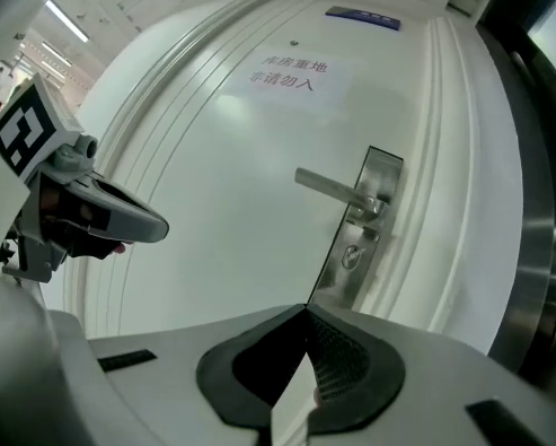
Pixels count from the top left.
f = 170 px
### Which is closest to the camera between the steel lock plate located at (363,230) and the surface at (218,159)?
The steel lock plate located at (363,230)

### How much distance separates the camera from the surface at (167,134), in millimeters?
About 414mm

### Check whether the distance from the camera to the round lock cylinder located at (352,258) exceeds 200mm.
Yes

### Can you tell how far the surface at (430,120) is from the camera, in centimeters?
About 22.0cm

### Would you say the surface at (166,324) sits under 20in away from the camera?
Yes

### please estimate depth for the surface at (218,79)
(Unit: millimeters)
About 408mm

